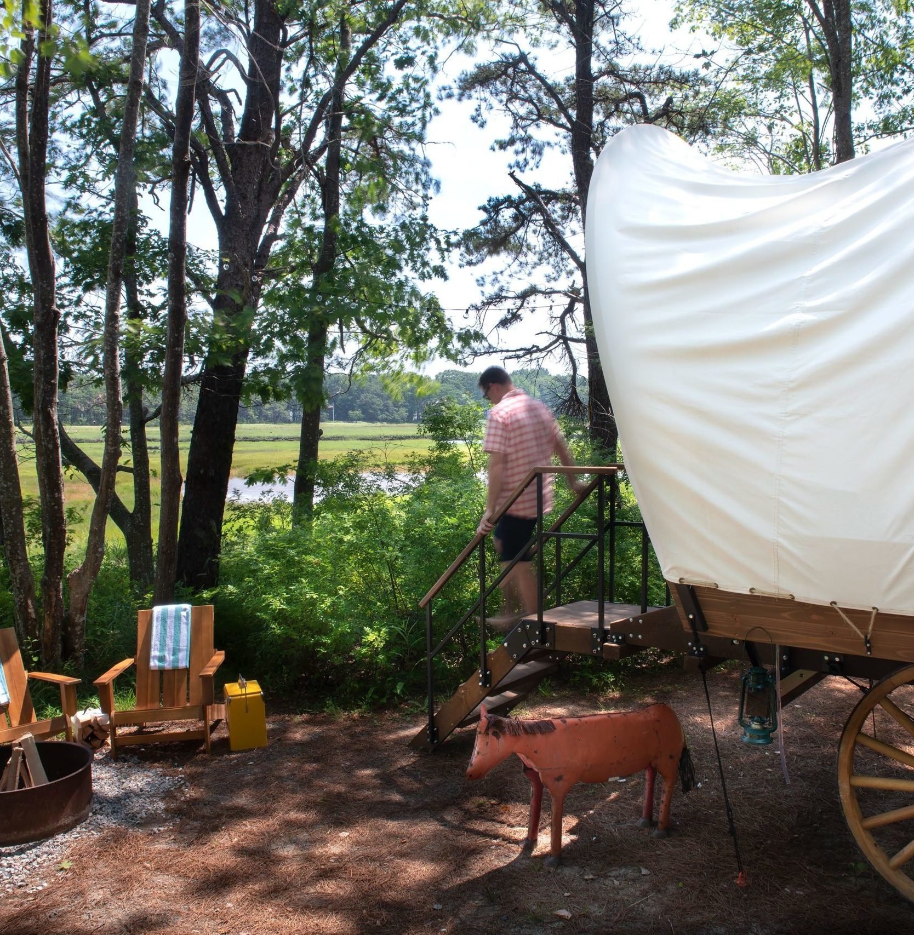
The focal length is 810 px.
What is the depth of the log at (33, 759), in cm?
449.2
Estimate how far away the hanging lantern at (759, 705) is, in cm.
375.6
